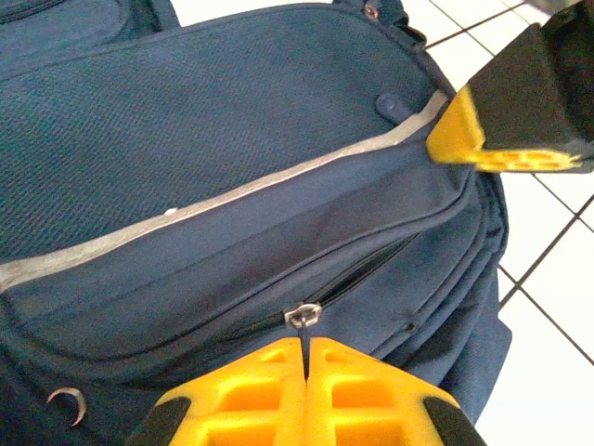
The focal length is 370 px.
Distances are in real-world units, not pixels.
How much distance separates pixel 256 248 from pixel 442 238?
10.2 cm

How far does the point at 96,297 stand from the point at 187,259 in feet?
0.11

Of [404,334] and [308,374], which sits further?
[404,334]

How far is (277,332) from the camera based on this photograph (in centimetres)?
14.2

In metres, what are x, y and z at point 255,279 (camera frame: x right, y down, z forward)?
(-0.016, 0.021, 0.144)

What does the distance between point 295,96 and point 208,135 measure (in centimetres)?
5.6

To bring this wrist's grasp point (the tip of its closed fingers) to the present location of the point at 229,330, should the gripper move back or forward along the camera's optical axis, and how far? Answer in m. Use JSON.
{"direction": "forward", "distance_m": 0.043}

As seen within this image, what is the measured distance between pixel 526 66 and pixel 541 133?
32mm

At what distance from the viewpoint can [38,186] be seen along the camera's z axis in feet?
0.46

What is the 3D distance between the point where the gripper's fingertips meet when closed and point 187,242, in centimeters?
6.9

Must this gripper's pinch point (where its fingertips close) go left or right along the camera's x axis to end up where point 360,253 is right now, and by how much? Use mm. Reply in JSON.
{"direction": "right", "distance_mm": 27}

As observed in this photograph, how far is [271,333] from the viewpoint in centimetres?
14.1

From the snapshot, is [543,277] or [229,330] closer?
[229,330]

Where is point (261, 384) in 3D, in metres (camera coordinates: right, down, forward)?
(-0.007, 0.031, 0.071)

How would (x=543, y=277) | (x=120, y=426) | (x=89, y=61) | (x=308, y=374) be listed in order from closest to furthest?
(x=308, y=374), (x=120, y=426), (x=89, y=61), (x=543, y=277)

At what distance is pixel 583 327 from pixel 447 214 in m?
0.16

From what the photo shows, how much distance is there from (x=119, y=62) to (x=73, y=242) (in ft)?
0.30

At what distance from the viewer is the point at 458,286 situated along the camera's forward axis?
19.4cm

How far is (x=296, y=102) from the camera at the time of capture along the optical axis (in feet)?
0.64

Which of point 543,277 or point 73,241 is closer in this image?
point 73,241

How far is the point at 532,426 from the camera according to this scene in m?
0.21

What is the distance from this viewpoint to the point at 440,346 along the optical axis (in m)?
0.18

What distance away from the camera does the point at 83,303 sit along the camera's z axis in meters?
0.13

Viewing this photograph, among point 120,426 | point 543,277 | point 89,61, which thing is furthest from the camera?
point 543,277

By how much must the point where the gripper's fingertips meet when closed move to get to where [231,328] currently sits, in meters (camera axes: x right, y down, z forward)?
(-0.025, 0.004, 0.043)

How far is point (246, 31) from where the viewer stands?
20.4 cm

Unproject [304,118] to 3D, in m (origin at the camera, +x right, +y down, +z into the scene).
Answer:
(0.005, -0.055, 0.191)
